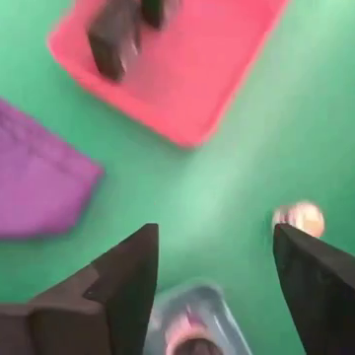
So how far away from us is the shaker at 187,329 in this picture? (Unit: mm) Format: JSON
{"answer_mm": 270}
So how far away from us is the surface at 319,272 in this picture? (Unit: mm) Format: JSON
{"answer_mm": 73}
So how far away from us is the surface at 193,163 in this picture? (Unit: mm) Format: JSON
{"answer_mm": 380}
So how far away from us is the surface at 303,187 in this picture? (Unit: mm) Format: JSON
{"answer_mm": 390}
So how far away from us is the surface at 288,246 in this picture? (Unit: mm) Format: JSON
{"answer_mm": 91}
